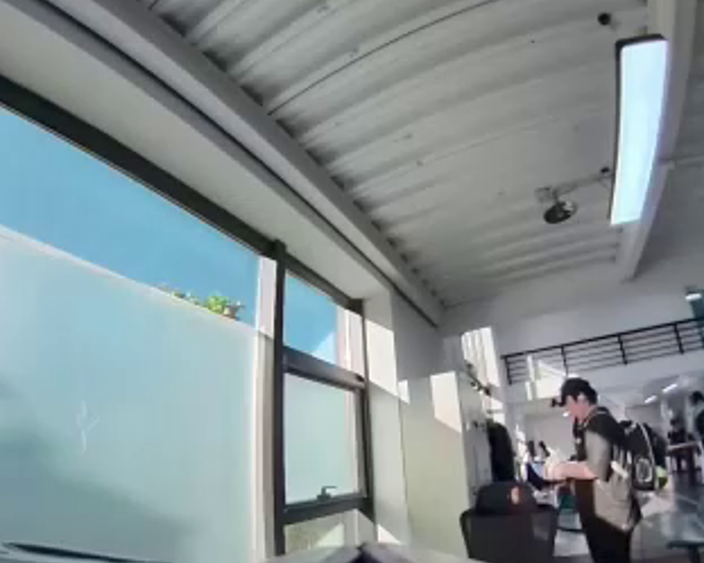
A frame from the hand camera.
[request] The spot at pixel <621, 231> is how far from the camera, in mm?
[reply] Roughly 2374 millimeters.
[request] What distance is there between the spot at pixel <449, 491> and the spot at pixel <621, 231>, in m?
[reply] It's about 2.408 meters.
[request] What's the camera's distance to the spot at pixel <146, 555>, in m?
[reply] Its depth is about 0.865 meters.
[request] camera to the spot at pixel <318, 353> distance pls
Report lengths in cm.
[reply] 223.5 centimeters.
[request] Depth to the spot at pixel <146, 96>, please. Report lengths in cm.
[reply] Around 120.7 centimeters.
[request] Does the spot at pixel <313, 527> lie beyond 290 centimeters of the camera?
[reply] nope
